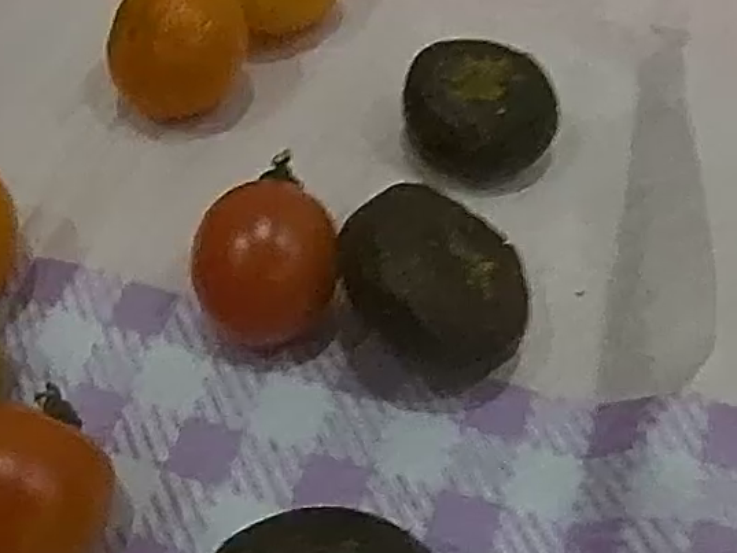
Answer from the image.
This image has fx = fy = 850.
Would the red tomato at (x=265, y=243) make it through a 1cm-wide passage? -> Nope
